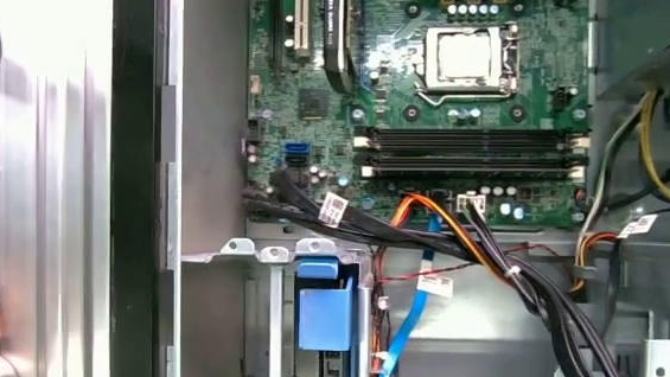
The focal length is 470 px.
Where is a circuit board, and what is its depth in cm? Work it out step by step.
Position in the image: (517, 5)
Edges: (250, 90), (587, 90)
Apparent size = 587 - 250 = 337 px
Real size: about 23.9 cm
Distance = focal length * real size / apparent size = 470 * 23.9 / 337 = 33.3 cm
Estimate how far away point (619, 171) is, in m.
0.335
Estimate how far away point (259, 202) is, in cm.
29.7
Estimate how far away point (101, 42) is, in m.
0.370
